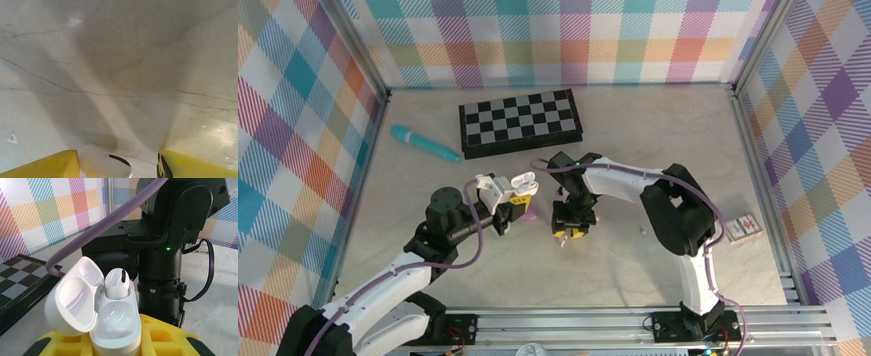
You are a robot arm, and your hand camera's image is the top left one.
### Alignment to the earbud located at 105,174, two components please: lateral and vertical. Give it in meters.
0.004m left, then 0.002m down.

